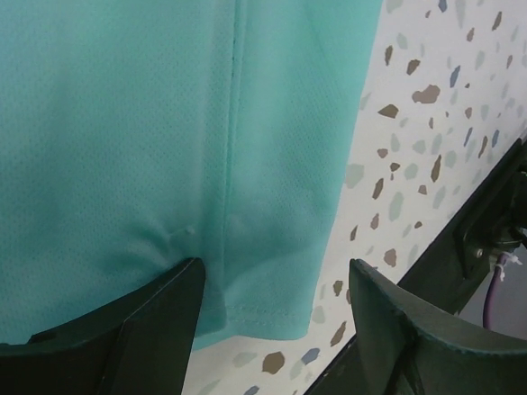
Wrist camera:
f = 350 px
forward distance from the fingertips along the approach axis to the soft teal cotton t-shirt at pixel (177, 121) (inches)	1
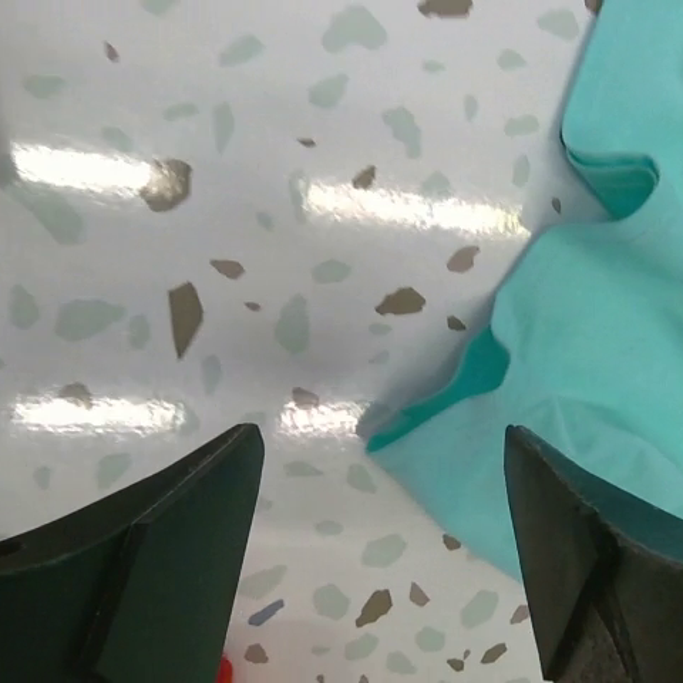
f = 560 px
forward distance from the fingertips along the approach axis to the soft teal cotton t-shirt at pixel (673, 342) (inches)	3
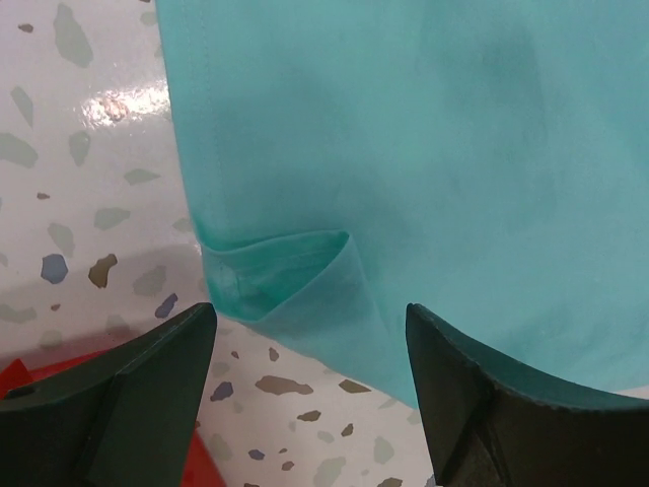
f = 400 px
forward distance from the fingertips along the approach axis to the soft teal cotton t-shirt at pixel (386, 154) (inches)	3
